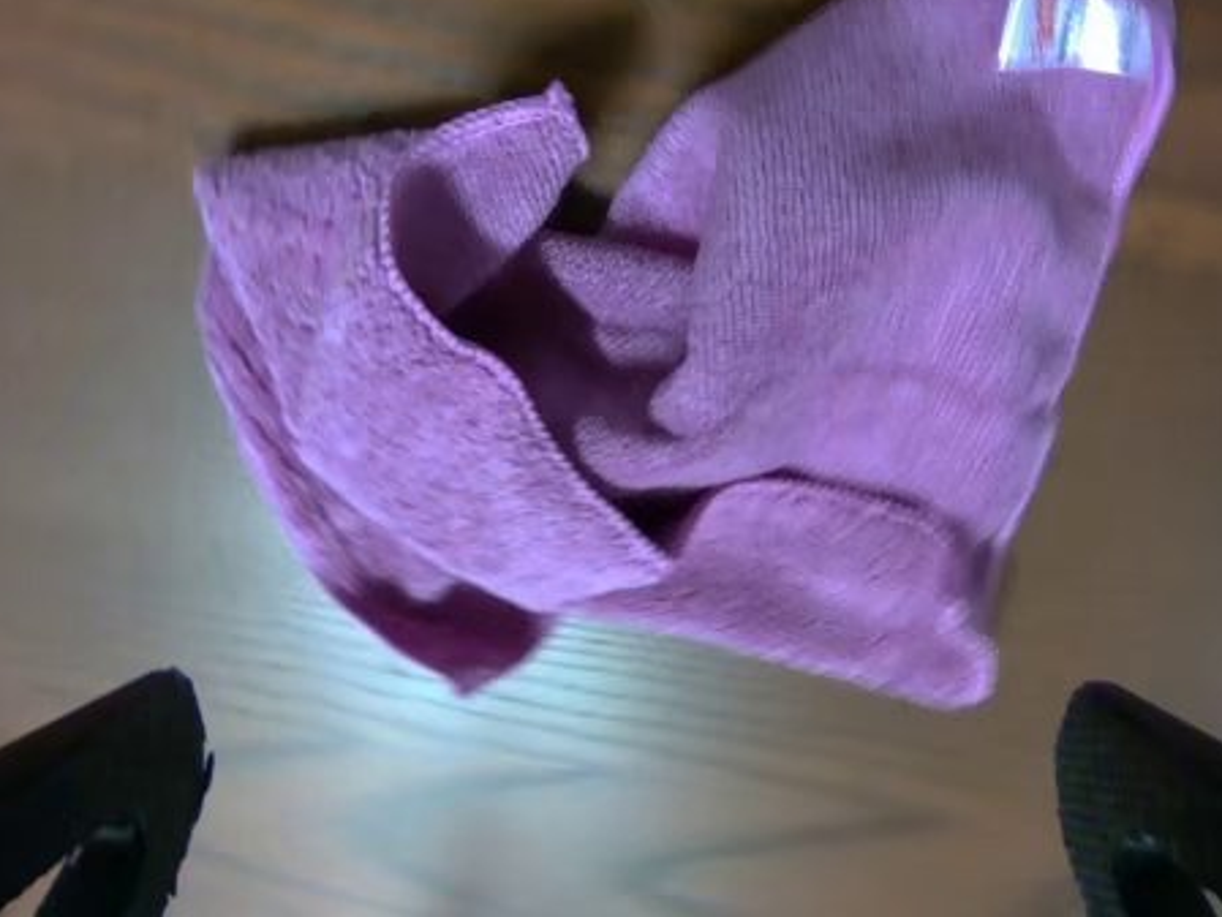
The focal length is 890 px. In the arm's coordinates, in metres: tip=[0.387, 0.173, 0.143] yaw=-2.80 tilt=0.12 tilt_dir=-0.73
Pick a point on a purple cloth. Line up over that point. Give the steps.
Purple cloth: pixel (679, 425)
Spot straight below the gripper: (653, 407)
Offset right in the image: about 0.006 m
Offset up in the image: about -0.004 m
Image right, in the arm's axes = (cos(yaw), sin(yaw)) = (cos(-2.80), sin(-2.80)) = (-0.942, -0.335)
Image up, in the arm's axes = (-sin(yaw), cos(yaw)) = (0.335, -0.942)
Move = offset right * image right + offset up * image up = 0.006 * (-0.942, -0.335) + (-0.004) * (0.335, -0.942) = (-0.007, 0.002) m
Goal = tip + move = (0.387, 0.173) + (-0.007, 0.002) = (0.380, 0.175) m
Distance to move = sqrt((-0.007)^2 + 0.002^2) = 0.007 m
Lined up before the move (within 0.02 m)? 0.007 < 0.02, so yes
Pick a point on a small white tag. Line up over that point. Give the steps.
Small white tag: pixel (1073, 23)
Spot straight below the gripper: (653, 407)
Offset right in the image: about 0.086 m
Offset up in the image: about 0.085 m
Image right, in the arm's axes = (cos(yaw), sin(yaw)) = (cos(-2.80), sin(-2.80)) = (-0.942, -0.335)
Image up, in the arm's axes = (-sin(yaw), cos(yaw)) = (0.335, -0.942)
Move = offset right * image right + offset up * image up = 0.086 * (-0.942, -0.335) + 0.085 * (0.335, -0.942) = (-0.053, -0.109) m
Goal = tip + move = (0.387, 0.173) + (-0.053, -0.109) = (0.334, 0.064) m
Distance to move = sqrt((-0.053)^2 + (-0.109)^2) = 0.121 m
Lined up before the move (within 0.02 m)? 0.121 >= 0.02, so no
